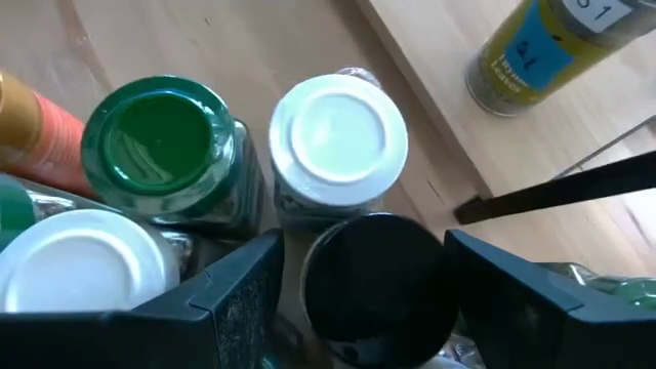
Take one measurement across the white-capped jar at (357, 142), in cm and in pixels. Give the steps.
Actual span ≈ 4.2 cm
Edges: (273, 166), (404, 130)
Apparent span = √((404 - 273)² + (166 - 130)²) = 136 px
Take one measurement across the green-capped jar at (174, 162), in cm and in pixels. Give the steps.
Actual span ≈ 4.3 cm
Edges: (162, 222), (191, 81)
Apparent span = √((191 - 162)² + (222 - 81)²) = 144 px
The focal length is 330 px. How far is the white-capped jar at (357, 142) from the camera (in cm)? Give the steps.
Distance = focal length × actual span / apparent span = 330 × 4.2 / 136 = 10.2 cm
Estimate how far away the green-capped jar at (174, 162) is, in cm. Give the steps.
Distance = focal length × actual span / apparent span = 330 × 4.3 / 144 = 9.9 cm
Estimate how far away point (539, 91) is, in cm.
15.8
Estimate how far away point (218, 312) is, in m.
0.060
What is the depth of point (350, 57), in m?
0.227
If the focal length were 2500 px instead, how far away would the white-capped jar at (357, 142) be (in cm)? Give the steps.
Distance = focal length × actual span / apparent span = 2500 × 4.2 / 136 = 77.2 cm
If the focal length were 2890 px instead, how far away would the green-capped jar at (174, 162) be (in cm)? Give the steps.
Distance = focal length × actual span / apparent span = 2890 × 4.3 / 144 = 86.3 cm
